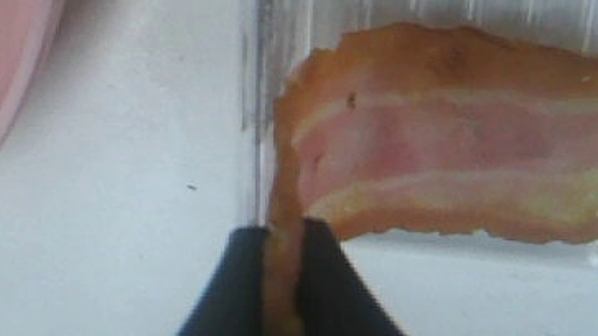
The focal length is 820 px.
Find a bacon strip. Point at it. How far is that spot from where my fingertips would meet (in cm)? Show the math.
Where the fingertips would meet: pixel (265, 284), depth: about 12.0 cm
Bacon strip: pixel (470, 135), depth: about 16.0 cm
Forward = object depth - fingertip depth = 16.0 - 12.0 = 4.0 cm
Right of the fingertips: about 4.0 cm
Down from the fingertips: about -1.9 cm
Distance = sqrt(forward^2 + right^2 + down^2) = sqrt(4.0^2 + 4.0^2 + (-1.9)^2) = 6.0 cm
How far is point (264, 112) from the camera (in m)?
0.18
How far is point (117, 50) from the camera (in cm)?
17.9
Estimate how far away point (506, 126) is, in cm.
15.9
